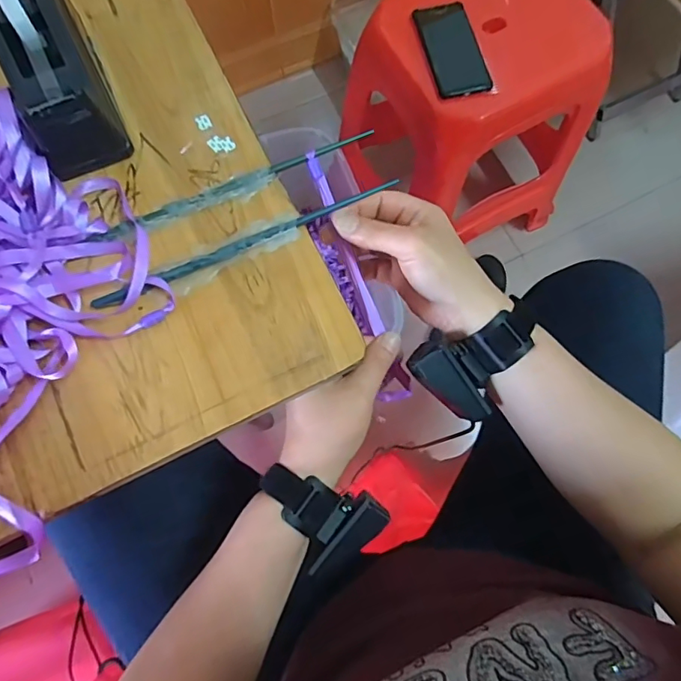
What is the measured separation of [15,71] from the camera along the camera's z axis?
346 mm

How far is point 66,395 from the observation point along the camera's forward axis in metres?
0.346

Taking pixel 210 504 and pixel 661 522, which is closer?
pixel 661 522

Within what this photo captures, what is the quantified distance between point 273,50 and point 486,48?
2.026 feet

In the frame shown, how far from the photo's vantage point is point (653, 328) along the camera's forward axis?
0.564m

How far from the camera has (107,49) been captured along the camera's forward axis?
1.360 ft

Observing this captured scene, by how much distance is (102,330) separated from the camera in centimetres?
35.5

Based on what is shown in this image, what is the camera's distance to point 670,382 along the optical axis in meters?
0.903

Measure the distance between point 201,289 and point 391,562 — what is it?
28.7 cm

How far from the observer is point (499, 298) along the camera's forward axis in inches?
14.63

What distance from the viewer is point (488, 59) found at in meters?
0.720

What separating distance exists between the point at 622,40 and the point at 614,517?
1537mm

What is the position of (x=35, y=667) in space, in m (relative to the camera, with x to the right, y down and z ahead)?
(-0.389, 0.417, 0.673)

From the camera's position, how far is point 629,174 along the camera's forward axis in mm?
1376

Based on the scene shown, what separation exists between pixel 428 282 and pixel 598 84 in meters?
0.629

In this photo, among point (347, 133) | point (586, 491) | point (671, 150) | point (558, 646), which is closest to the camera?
point (558, 646)

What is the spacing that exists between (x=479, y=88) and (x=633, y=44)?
100.9 cm

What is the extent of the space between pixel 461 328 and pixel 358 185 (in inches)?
24.66

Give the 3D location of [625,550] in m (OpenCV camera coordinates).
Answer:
(0.205, 0.150, 0.361)

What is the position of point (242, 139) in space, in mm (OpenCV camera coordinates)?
(-77, -160, 396)

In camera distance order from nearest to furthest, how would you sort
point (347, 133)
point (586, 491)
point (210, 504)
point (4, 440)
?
point (4, 440) → point (586, 491) → point (210, 504) → point (347, 133)

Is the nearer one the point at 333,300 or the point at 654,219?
the point at 333,300
